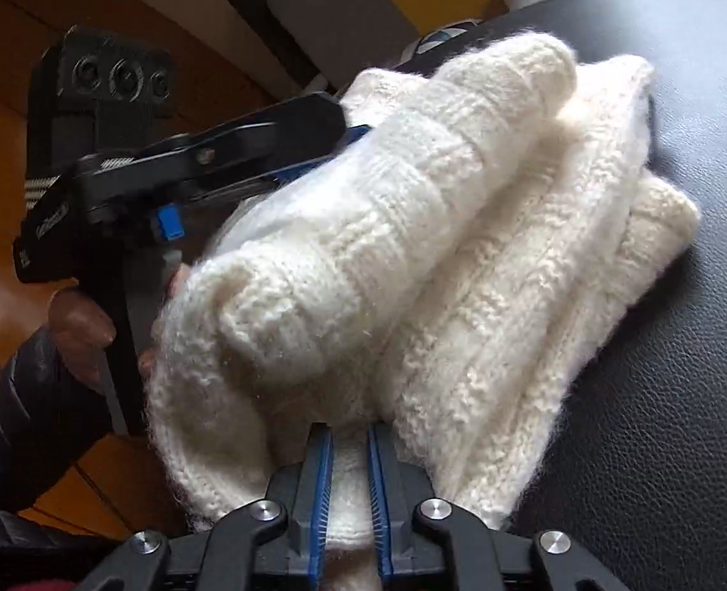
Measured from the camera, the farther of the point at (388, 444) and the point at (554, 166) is the point at (554, 166).
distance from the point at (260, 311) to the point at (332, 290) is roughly 1.7 centimetres
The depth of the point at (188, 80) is 130.1 centimetres.
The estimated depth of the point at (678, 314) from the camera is 10.0 centimetres.
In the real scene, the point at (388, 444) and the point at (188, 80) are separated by 167.5 centimetres, point to point.
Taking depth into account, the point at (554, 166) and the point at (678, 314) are 6.6 centimetres apart.
